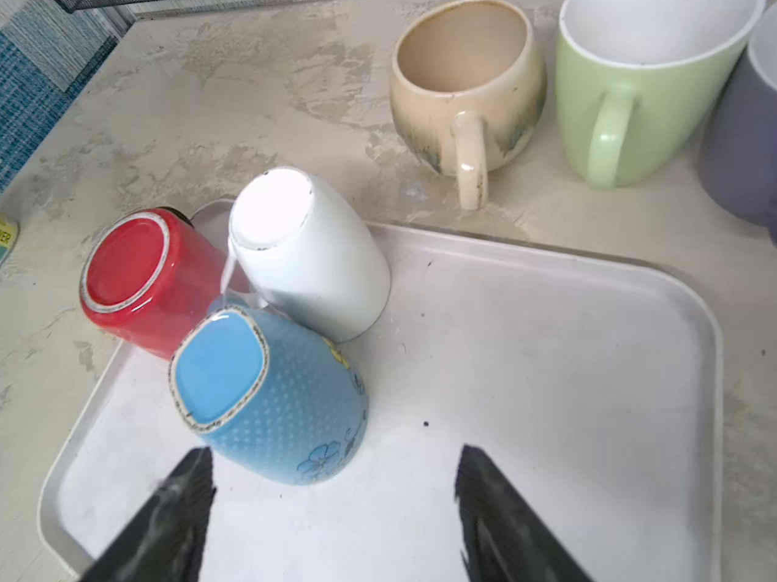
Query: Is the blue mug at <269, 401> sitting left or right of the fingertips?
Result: Left
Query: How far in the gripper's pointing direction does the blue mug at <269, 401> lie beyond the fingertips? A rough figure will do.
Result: Around 8 cm
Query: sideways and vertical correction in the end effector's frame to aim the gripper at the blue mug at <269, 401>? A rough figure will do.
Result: Left by 3 cm and down by 6 cm
